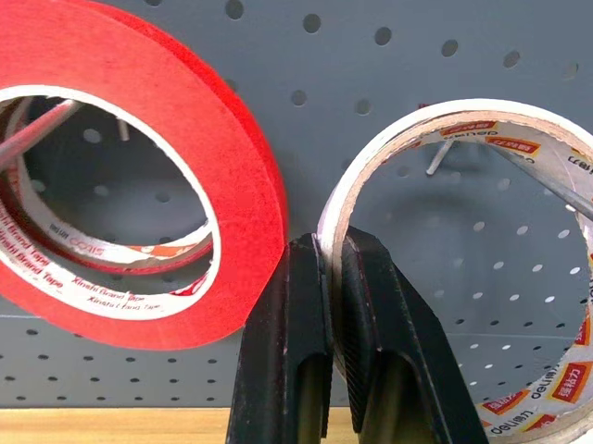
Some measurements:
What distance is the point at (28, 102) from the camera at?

~11.1 centimeters

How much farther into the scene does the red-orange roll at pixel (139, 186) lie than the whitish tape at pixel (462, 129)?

~5.5 centimeters

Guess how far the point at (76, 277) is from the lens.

~14.7 centimeters

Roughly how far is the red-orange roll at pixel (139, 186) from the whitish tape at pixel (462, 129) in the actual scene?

~12.0 centimeters

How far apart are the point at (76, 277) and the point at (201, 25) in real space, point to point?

~10.9 centimeters

